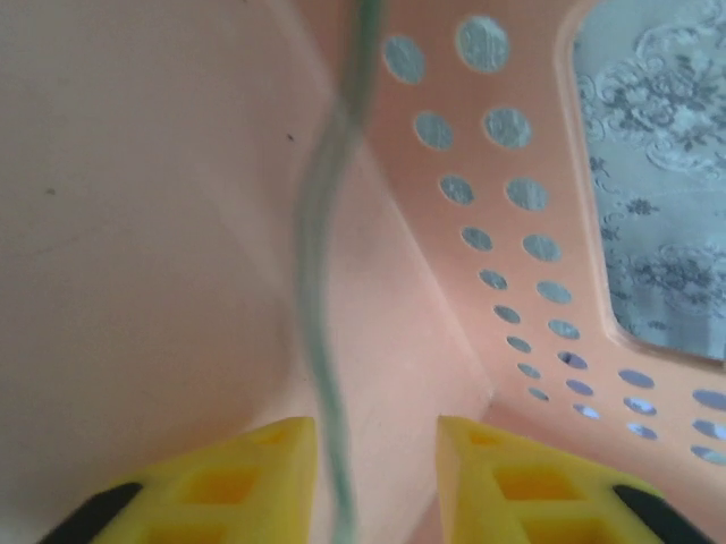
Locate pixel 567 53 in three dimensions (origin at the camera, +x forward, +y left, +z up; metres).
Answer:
(0.061, -0.027, 0.030)

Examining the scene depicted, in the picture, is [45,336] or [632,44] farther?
[632,44]

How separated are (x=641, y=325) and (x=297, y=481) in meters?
0.297

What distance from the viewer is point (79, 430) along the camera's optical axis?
72 millimetres

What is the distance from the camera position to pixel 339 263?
0.102 meters

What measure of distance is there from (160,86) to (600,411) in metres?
0.138

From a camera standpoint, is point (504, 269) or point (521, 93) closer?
point (521, 93)

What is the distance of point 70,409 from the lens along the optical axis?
70 millimetres

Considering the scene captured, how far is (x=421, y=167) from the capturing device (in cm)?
9.4

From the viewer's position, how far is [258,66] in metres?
0.078

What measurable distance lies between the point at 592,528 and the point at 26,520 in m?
0.084

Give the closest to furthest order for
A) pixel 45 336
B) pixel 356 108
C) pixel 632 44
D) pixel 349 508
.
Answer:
pixel 45 336 < pixel 356 108 < pixel 349 508 < pixel 632 44

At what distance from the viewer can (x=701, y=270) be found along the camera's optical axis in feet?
0.728

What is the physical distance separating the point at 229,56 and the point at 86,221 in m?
0.036

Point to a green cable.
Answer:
[312, 295]

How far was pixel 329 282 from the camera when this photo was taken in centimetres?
10.1

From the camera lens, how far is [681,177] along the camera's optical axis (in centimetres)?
18.4

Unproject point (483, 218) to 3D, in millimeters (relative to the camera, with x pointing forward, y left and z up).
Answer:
(97, -25, 12)
